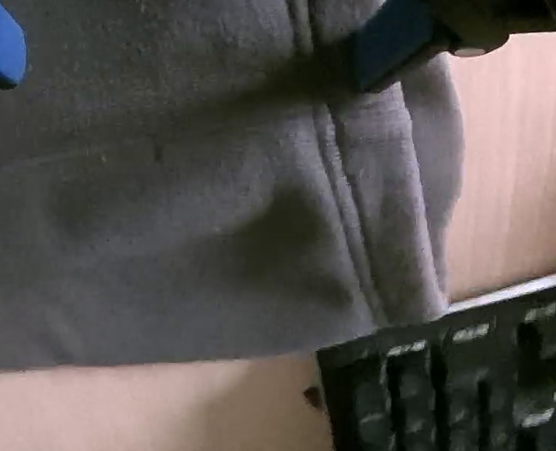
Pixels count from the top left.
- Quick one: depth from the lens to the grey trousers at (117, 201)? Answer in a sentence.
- That's 16.3 centimeters.
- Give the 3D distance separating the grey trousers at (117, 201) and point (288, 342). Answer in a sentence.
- It comes to 8.0 centimeters.
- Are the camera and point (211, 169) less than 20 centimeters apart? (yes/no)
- yes
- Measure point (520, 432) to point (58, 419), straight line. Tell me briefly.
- approx 21.7 centimeters
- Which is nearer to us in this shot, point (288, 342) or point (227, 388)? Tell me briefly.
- Looks like point (288, 342).
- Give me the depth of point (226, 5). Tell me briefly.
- Maybe 14.2 centimeters.
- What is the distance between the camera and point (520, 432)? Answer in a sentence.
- I'd estimate 21.0 centimeters.
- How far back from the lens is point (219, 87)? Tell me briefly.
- Around 15.2 centimeters.
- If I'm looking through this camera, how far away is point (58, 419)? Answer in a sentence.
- The camera is 24.8 centimeters from point (58, 419).
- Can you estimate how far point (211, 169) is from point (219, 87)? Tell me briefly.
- 2.4 centimeters
